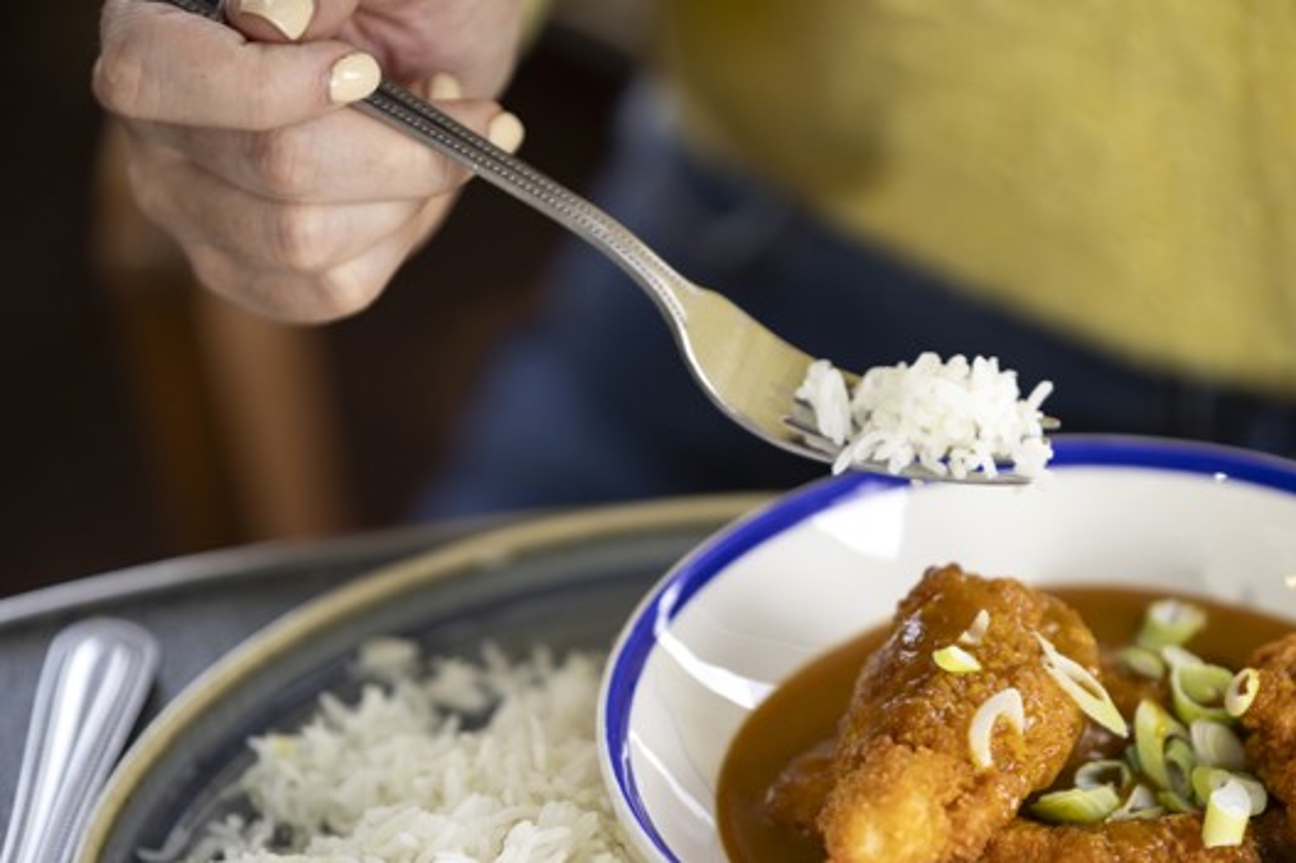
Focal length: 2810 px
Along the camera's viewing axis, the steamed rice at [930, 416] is 20 inches out.
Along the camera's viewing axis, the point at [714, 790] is 21 inches out.
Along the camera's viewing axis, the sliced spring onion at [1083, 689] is 20 inches out.
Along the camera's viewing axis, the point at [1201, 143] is 27 inches out.
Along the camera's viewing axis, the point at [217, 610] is 24 inches out.
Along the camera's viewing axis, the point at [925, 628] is 20 inches out.
